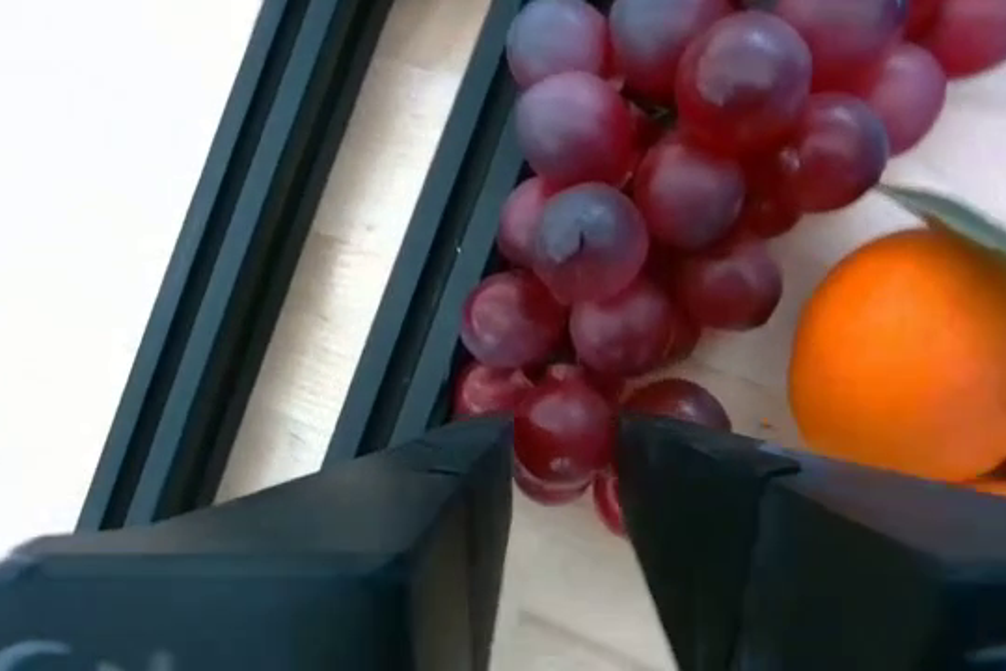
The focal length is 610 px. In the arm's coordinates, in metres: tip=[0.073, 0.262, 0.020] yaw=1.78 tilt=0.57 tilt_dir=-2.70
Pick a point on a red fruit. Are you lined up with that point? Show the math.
Red fruit: at (513, 315)
Where the gripper would land: (559, 446)
Error right in the image ≈ -0.007 m
Error up in the image ≈ 0.022 m
Image right, in the arm's axes = (cos(yaw), sin(yaw)) = (cos(1.78), sin(1.78)) = (-0.208, 0.978)
Image up, in the arm's axes = (-sin(yaw), cos(yaw)) = (-0.978, -0.208)
Move = error right * image right + error up * image up = -0.007 * (-0.208, 0.978) + 0.022 * (-0.978, -0.208) = (-0.020, -0.011) m
Target = tip + move = (0.073, 0.262) + (-0.020, -0.011) = (0.053, 0.251) m
Length of the move = sqrt((-0.020)^2 + (-0.011)^2) = 0.023 m
Lined up (within 0.02 m)? 0.023 >= 0.02, so no
